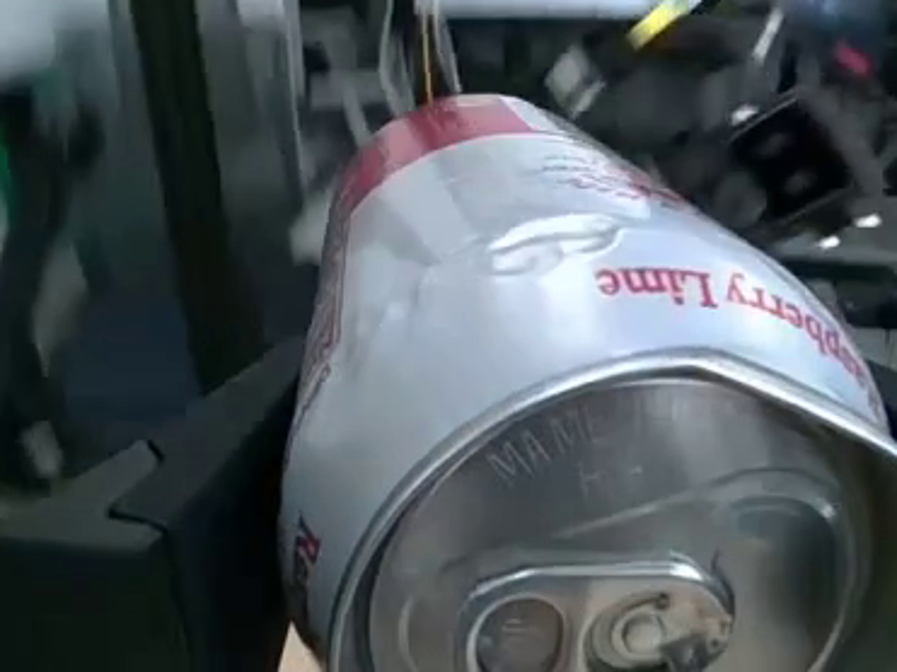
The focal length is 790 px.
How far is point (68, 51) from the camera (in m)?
1.628
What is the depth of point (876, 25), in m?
0.949
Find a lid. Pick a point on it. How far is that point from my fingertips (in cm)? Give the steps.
Where the fingertips would meet: at (587, 370), depth ≈ 10.9 cm
Lid: at (629, 525), depth ≈ 7.4 cm
Forward = object depth − fingertip depth = 7.4 − 10.9 = -3.5 cm
Right of the fingertips ≈ 0.1 cm
Down from the fingertips ≈ 0.9 cm
Distance = √(forward² + right² + down²) = √((-3.5)² + 0.1² + 0.9²) = 3.6 cm
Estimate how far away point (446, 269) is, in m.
0.085
